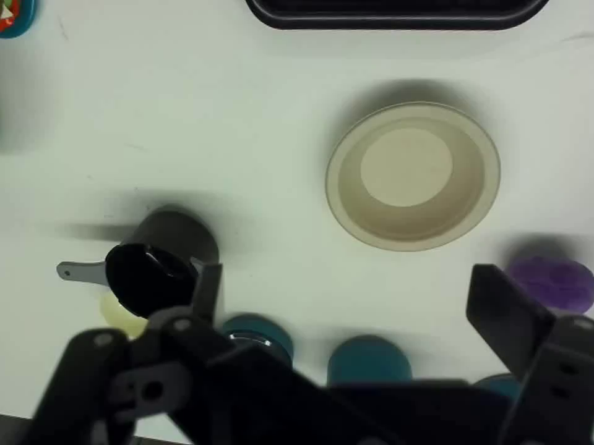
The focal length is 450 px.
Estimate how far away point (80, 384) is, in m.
0.094
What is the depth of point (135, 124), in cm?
48.8
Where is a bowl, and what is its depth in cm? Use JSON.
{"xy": [413, 172], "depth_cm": 45.9}
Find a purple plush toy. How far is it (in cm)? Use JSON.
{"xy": [556, 280], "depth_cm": 43.4}
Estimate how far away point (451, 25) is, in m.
0.375
